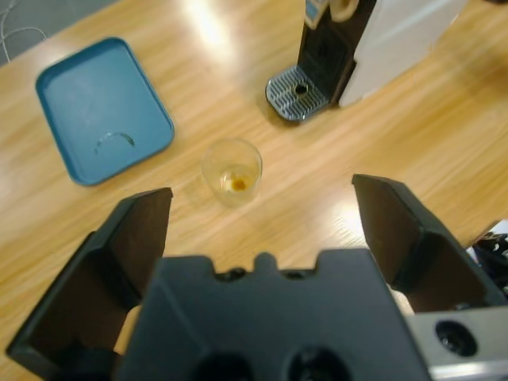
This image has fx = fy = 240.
Prompt: checking depth order, the perforated metal drip grate @ 294,95 or the coffee machine @ 359,43 nearer the camera?
Response: the coffee machine

Prompt: Would you mind estimating how wide the perforated metal drip grate @ 294,95 is?
Response: approximately 7.0 cm

Prompt: What's the camera's distance to the tray @ 109,122?
Response: approximately 37.4 cm

